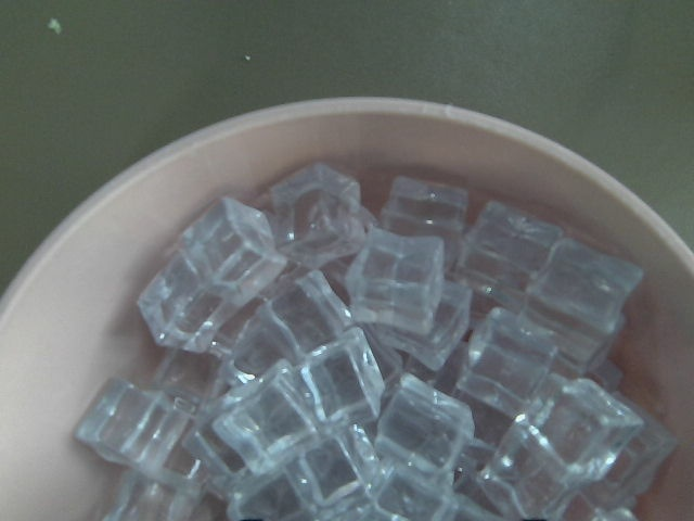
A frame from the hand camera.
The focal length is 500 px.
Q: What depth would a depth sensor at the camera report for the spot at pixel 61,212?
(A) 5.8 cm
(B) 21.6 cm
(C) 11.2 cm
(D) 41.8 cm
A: B
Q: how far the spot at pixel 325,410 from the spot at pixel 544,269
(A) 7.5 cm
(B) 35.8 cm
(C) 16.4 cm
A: A
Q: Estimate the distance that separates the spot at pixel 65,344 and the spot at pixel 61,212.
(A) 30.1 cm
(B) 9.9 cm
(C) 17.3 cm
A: B
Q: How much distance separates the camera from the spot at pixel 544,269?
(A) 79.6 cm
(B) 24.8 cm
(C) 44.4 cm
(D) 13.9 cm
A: D
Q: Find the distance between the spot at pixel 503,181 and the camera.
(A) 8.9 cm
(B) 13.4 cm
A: B
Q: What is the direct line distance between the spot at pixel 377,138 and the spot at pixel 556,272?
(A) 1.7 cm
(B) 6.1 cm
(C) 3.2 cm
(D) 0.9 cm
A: B
